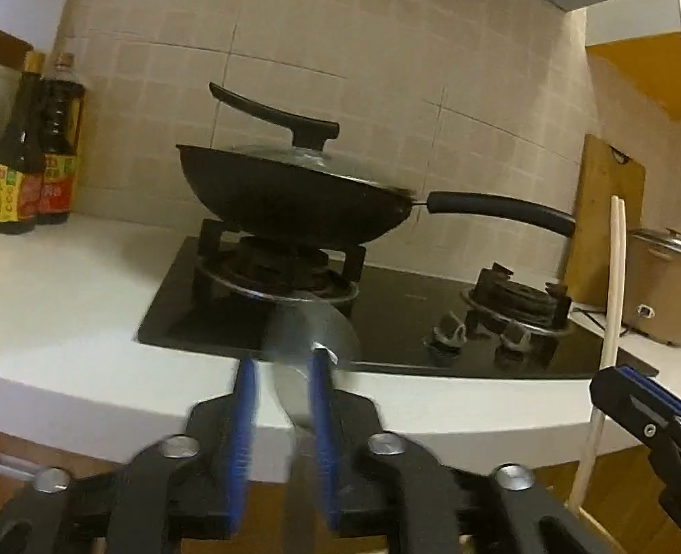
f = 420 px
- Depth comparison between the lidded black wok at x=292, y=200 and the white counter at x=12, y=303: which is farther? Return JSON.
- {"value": "lidded black wok"}
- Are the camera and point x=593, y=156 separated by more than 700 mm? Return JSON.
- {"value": true}
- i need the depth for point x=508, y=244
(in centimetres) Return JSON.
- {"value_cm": 98.5}
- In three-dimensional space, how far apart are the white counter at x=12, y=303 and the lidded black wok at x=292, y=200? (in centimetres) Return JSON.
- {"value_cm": 30.0}
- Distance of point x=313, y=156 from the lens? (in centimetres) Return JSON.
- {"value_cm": 45.3}
